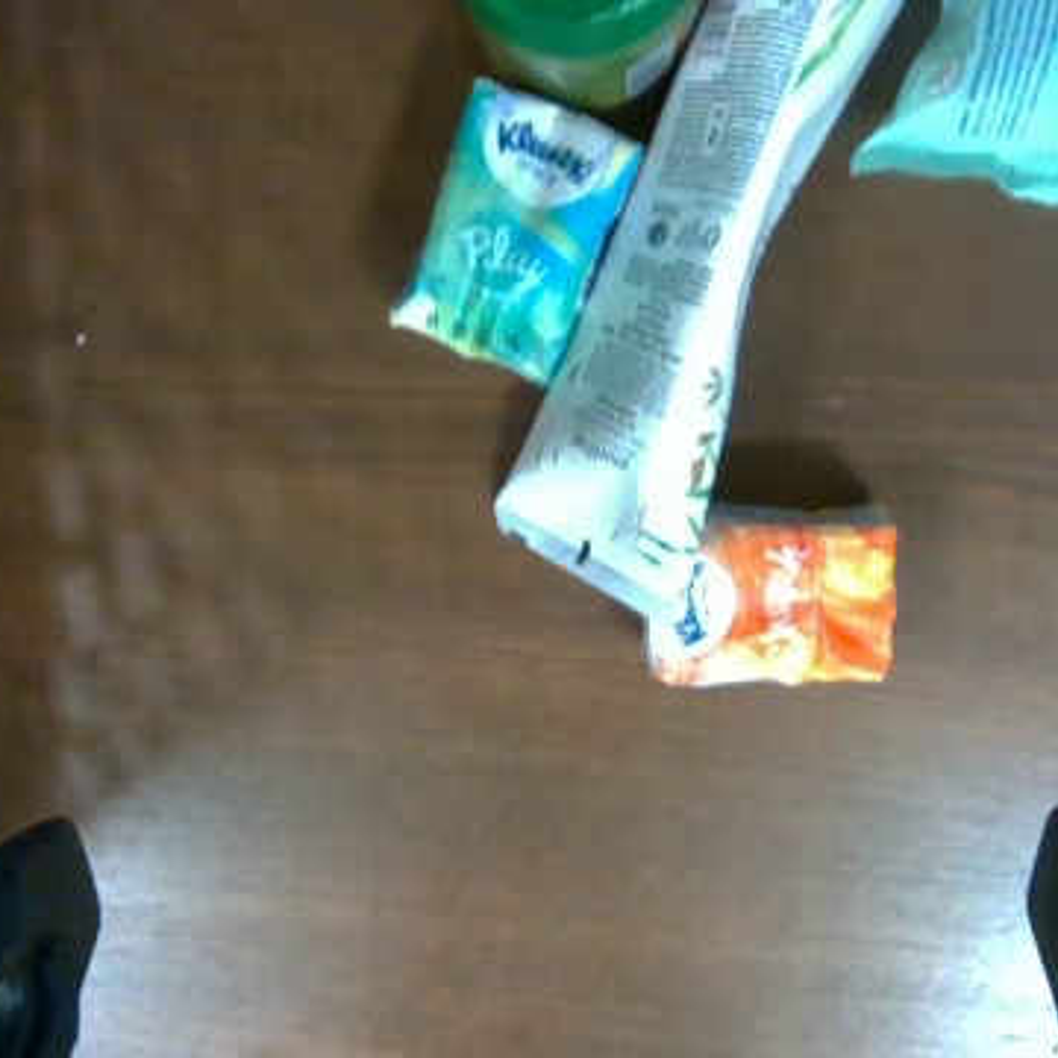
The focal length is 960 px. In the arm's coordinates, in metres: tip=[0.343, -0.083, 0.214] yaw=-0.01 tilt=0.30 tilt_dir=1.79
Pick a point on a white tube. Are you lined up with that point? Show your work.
White tube: pixel (603, 501)
Going straight down, the gripper lands at: (612, 542)
Gap right in the image ≈ -0.003 m
Gap up in the image ≈ 0.012 m
Image right, in the arm's axes = (cos(yaw), sin(yaw)) = (cos(-0.01), sin(-0.01)) = (1.000, -0.010)
Image up, in the arm's axes = (-sin(yaw), cos(yaw)) = (0.010, 1.000)
Move = gap right × image right + gap up × image up = -0.003 × (1.000, -0.010) + 0.012 × (0.010, 1.000) = (-0.003, 0.012) m
New position = tip + move = (0.343, -0.083) + (-0.003, 0.012) = (0.340, -0.071) m
Length of the move = √((-0.003)² + 0.012²) = 0.012 m
Lined up (within 0.02 m)? 0.012 < 0.02, so yes
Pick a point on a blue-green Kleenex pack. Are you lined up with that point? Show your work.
Blue-green Kleenex pack: pixel (545, 166)
Going straight down, the gripper lands at: (612, 542)
Gap right in the image ≈ -0.021 m
Gap up in the image ≈ 0.107 m
Image right, in the arm's axes = (cos(yaw), sin(yaw)) = (cos(-0.01), sin(-0.01)) = (1.000, -0.010)
Image up, in the arm's axes = (-sin(yaw), cos(yaw)) = (0.010, 1.000)
Move = gap right × image right + gap up × image up = -0.021 × (1.000, -0.010) + 0.107 × (0.010, 1.000) = (-0.020, 0.107) m
New position = tip + move = (0.343, -0.083) + (-0.020, 0.107) = (0.323, 0.024) m
Length of the move = √((-0.020)² + 0.107²) = 0.109 m
Lined up (within 0.02 m)? 0.109 ≥ 0.02, so no
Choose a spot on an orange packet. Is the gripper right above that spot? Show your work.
Orange packet: pixel (786, 603)
Going straight down, the gripper lands at: (612, 542)
Gap right in the image ≈ 0.052 m
Gap up in the image ≈ -0.019 m
Image right, in the arm's axes = (cos(yaw), sin(yaw)) = (cos(-0.01), sin(-0.01)) = (1.000, -0.010)
Image up, in the arm's axes = (-sin(yaw), cos(yaw)) = (0.010, 1.000)
Move = gap right × image right + gap up × image up = 0.052 × (1.000, -0.010) + (-0.019) × (0.010, 1.000) = (0.052, -0.020) m
New position = tip + move = (0.343, -0.083) + (0.052, -0.020) = (0.395, -0.103) m
Length of the move = √(0.052² + (-0.020)²) = 0.056 m
Lined up (within 0.02 m)? 0.056 ≥ 0.02, so no
